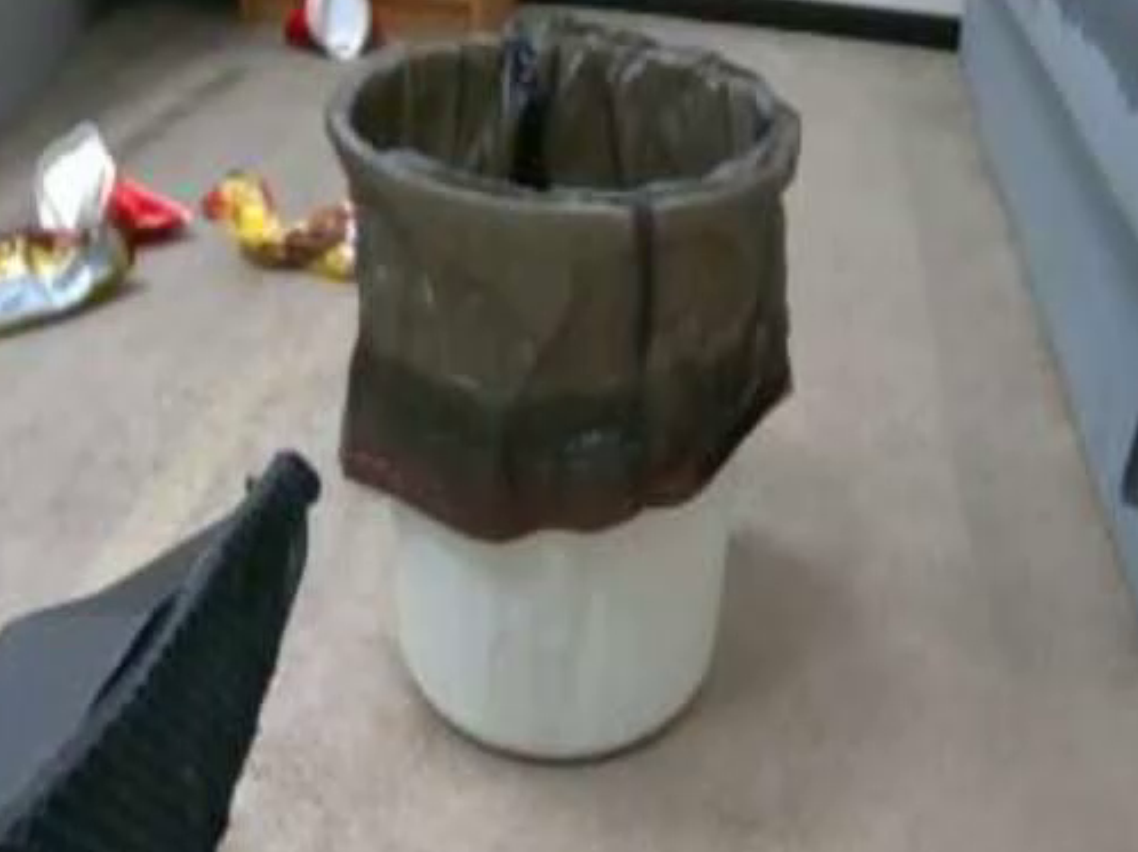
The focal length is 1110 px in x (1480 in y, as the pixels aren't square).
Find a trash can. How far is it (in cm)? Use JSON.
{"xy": [622, 291], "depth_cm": 50.1}
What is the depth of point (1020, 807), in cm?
62.9
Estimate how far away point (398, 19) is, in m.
1.677
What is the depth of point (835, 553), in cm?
79.7
